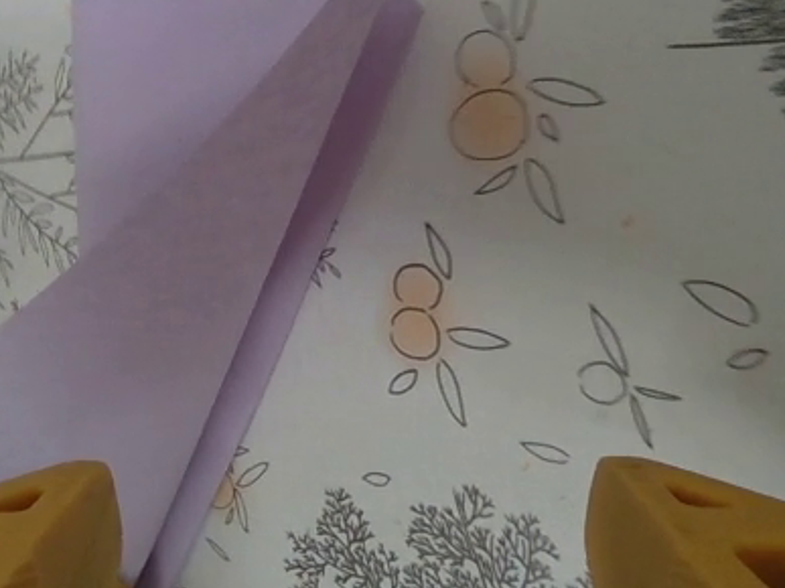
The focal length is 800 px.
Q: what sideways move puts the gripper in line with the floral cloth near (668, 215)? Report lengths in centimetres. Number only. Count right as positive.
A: +4.3
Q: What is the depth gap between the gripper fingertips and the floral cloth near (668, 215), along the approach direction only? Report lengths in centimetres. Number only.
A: 2.9
